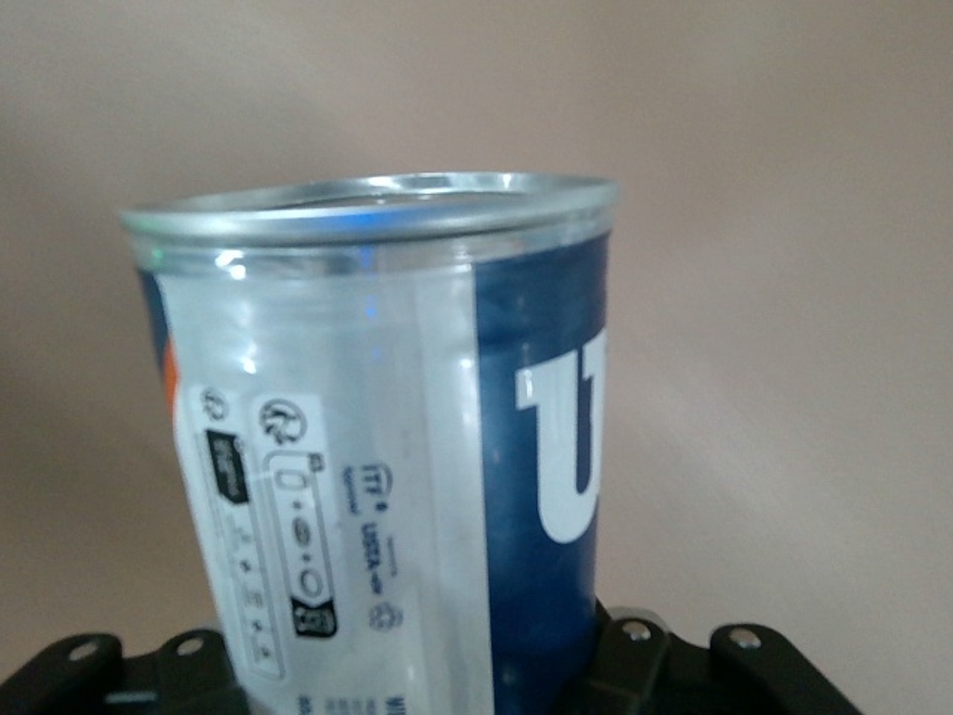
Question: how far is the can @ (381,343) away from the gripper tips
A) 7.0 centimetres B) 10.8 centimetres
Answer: B) 10.8 centimetres

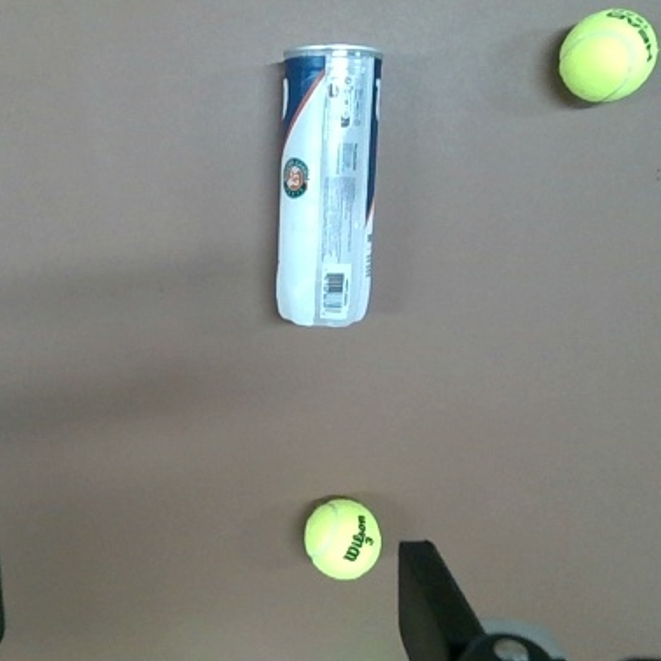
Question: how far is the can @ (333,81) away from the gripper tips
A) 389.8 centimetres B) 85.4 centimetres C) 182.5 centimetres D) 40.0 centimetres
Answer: D) 40.0 centimetres

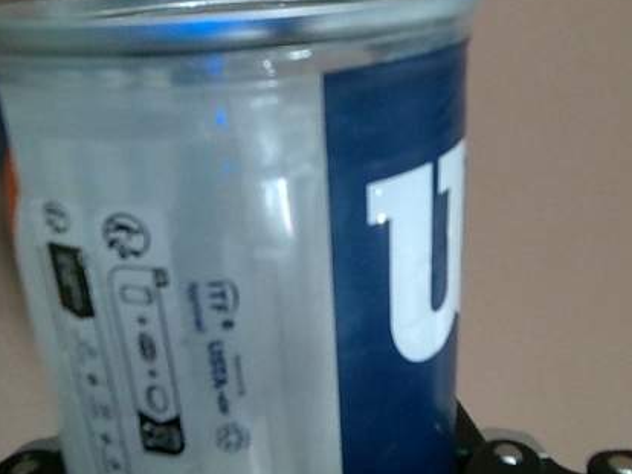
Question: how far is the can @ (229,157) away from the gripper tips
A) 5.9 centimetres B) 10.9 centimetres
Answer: B) 10.9 centimetres

